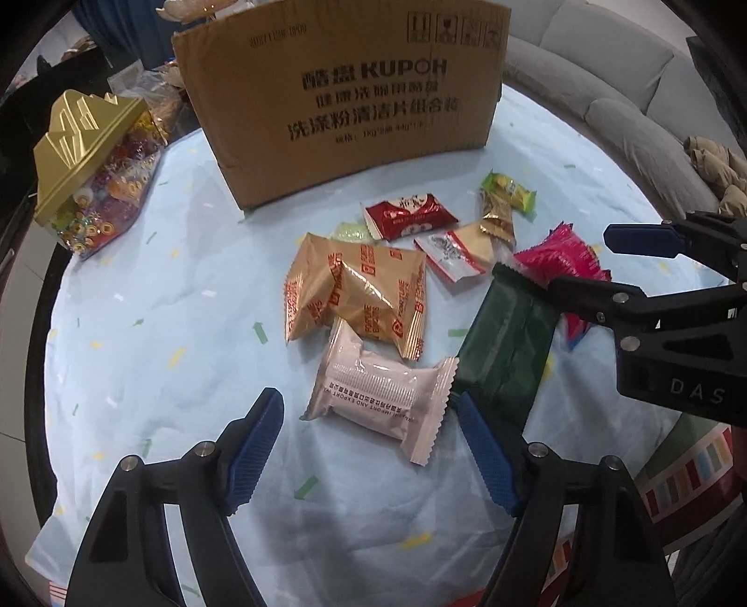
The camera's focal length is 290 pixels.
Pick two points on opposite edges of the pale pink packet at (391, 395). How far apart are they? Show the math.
True size ≈ 5.8 cm
Edges: (318, 370), (444, 413)
Apparent size = sqrt((444 - 318)^2 + (413 - 370)^2) = 133 px
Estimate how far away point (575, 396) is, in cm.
13.0
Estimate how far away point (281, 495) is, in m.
0.119
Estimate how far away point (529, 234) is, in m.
0.181
